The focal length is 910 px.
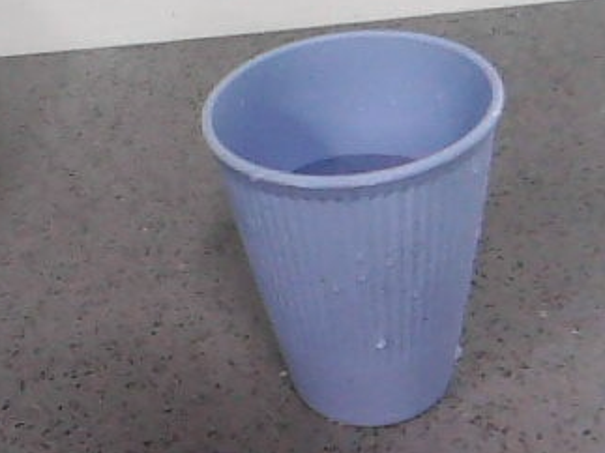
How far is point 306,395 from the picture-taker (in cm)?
30.4

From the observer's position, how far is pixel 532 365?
315 mm

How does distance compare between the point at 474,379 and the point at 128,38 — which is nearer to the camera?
the point at 474,379

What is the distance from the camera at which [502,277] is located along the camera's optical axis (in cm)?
35.3

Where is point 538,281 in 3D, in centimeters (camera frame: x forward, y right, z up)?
(35.0, 8.9, -2.1)

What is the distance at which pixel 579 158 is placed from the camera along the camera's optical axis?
412 millimetres

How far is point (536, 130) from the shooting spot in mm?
433

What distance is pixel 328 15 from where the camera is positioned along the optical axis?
1.773ft

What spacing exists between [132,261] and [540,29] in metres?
0.26

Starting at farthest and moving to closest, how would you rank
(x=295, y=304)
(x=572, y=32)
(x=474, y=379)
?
(x=572, y=32) > (x=474, y=379) > (x=295, y=304)

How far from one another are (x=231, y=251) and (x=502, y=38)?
211 millimetres

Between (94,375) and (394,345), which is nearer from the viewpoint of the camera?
(394,345)

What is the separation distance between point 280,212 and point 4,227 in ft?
0.74

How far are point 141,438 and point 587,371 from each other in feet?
0.50

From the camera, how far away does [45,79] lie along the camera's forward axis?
53.5cm

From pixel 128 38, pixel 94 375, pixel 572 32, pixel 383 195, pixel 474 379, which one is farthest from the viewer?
pixel 128 38

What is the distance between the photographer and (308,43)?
29.2 centimetres

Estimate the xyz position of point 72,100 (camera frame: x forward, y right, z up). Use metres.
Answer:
(0.511, -0.128, 0.070)

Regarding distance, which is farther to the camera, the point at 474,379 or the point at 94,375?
the point at 94,375

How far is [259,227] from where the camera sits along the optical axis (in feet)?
0.82

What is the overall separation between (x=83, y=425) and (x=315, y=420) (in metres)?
0.08

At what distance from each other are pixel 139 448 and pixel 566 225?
19.1 centimetres

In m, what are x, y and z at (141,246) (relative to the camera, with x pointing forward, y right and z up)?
(0.397, -0.070, -0.009)
